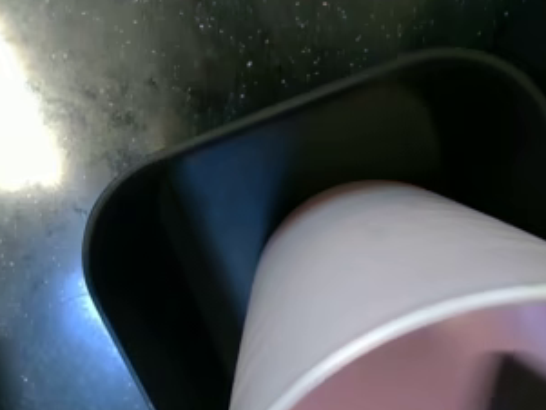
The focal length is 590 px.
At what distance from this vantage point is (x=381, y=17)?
0.141 meters

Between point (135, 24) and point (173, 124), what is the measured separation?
0.082ft

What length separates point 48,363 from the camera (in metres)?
0.155

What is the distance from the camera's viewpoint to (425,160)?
153 millimetres

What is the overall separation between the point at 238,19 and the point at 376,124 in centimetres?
4.2

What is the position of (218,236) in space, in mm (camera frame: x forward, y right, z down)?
(152, -14, 8)

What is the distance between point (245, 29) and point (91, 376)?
0.101m

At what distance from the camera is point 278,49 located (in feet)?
0.459

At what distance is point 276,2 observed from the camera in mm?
137

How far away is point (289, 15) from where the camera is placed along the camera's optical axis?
13.8 centimetres

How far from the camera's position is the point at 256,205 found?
151 millimetres

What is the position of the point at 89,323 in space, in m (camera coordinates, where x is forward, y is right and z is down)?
(0.153, -0.049, 0.032)

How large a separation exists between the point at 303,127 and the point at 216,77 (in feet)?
0.081

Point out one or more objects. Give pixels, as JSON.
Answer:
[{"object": "pink cup", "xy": [423, 311]}]

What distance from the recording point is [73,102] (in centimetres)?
13.8
